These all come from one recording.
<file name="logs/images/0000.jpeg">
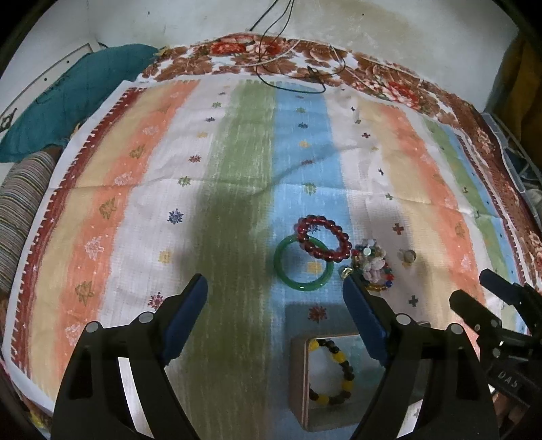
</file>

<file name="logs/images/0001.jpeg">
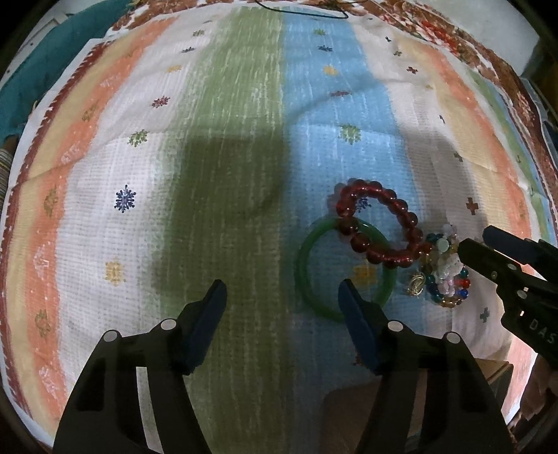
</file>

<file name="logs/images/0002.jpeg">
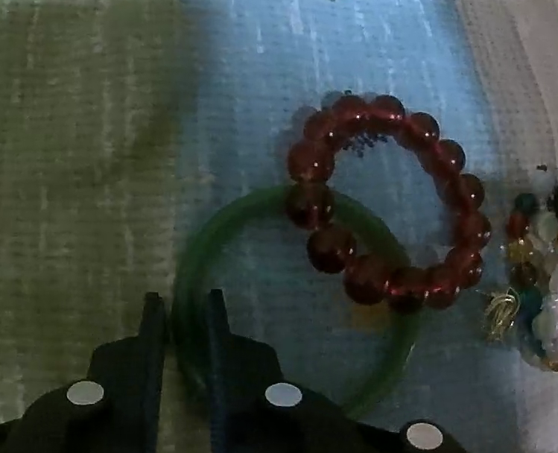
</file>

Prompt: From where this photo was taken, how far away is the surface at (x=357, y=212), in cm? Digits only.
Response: 13.9

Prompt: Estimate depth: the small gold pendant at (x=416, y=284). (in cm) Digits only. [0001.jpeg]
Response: 13.9

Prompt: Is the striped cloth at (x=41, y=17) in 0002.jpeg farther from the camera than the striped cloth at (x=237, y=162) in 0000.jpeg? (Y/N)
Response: N.

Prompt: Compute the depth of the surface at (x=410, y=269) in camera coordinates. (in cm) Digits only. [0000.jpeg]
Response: 25.5

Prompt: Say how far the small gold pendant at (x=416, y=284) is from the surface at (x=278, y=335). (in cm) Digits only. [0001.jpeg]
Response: 11.0

